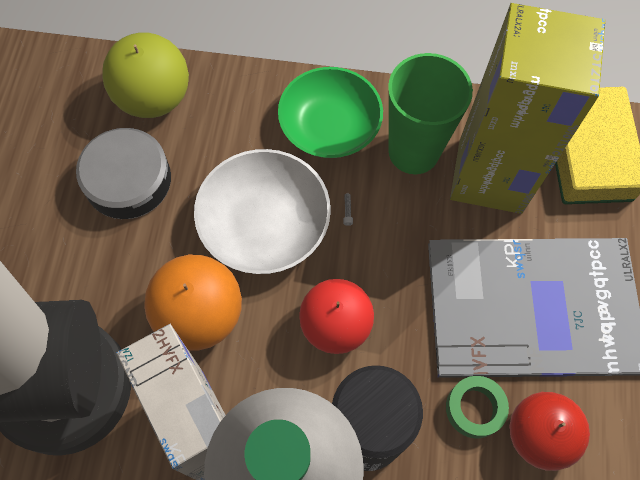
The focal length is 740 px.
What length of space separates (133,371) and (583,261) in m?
0.425

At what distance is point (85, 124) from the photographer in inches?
29.64

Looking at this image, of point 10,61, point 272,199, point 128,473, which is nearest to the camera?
point 128,473

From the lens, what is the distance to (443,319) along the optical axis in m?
0.669

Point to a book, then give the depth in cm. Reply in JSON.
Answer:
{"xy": [534, 307], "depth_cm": 67.4}

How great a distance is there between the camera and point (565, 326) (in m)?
0.668

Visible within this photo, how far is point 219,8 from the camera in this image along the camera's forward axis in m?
1.753

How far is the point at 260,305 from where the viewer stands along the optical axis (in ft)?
2.242

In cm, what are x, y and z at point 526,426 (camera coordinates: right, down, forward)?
(16.7, 15.1, 59.6)

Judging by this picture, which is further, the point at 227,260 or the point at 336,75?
the point at 336,75

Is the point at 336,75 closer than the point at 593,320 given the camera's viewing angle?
No

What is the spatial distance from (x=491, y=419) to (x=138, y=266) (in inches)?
13.78

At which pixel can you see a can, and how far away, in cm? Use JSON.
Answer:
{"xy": [380, 412], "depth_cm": 52.8}

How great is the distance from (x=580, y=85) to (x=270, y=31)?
1.295 meters

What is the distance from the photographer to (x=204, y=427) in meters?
0.484

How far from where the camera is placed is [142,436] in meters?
0.639

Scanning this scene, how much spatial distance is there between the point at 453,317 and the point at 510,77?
0.234 meters

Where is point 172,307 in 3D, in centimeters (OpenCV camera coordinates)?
(-12.1, 5.5, 60.5)

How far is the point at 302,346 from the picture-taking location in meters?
0.669
